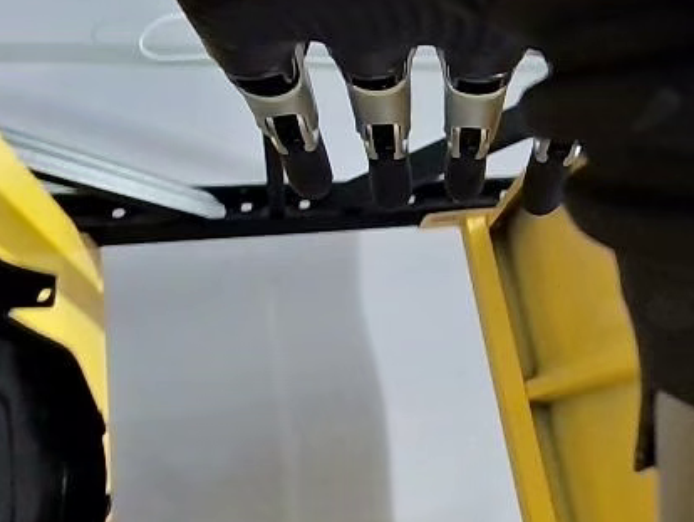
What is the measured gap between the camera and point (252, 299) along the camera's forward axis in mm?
724

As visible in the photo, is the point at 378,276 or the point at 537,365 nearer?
the point at 537,365

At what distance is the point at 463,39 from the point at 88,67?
85.2 cm

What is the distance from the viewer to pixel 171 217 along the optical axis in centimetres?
45.3

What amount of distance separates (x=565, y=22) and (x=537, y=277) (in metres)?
0.394

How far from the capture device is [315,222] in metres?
0.475

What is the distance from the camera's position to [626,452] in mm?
329

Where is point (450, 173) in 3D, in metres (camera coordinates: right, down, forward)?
(0.038, -0.031, 0.196)

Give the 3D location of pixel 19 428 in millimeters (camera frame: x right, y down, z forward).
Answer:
(-154, 81, 260)

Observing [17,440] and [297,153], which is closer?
[297,153]

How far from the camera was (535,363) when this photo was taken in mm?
427

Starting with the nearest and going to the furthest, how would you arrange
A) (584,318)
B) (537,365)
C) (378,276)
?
(584,318), (537,365), (378,276)

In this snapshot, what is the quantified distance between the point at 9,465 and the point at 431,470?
52.6 cm

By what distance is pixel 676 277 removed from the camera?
5.8cm

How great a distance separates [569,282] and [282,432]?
16.68 inches

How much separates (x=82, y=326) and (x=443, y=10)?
368 millimetres

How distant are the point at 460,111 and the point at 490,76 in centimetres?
2.1

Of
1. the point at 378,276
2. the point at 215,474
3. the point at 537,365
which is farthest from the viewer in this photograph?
the point at 378,276

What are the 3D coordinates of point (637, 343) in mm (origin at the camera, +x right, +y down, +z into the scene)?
(40, 11, 67)

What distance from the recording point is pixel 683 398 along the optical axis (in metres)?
0.062

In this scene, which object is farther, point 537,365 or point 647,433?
point 537,365

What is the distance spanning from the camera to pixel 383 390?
2.285ft

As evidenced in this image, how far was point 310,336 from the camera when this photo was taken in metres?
0.714
